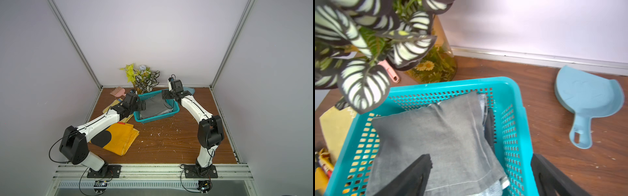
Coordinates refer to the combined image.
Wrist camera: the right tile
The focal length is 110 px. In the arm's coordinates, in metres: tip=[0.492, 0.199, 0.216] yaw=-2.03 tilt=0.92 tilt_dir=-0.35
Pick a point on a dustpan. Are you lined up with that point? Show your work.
Dustpan: pixel (586, 102)
Where the gripper would land if lowered vertically: (482, 158)
Gap right in the picture ≈ 0.260 m
Gap up in the picture ≈ 0.119 m
Picture right, in the arm's axes = (cos(yaw), sin(yaw)) = (cos(-2.03), sin(-2.03)) = (-0.443, -0.896)
Picture up, in the arm's axes = (-sin(yaw), cos(yaw)) = (0.896, -0.443)
Move = gap right * picture right + gap up * picture up = 0.260 * (-0.443, -0.896) + 0.119 * (0.896, -0.443) = (-0.009, -0.286) m
Goal = tip + move = (0.492, 0.199) + (-0.009, -0.286) = (0.483, -0.087) m
Distance to move = sqrt((-0.009)^2 + (-0.286)^2) = 0.286 m
Lined up (within 0.02 m)? 0.286 >= 0.02, so no
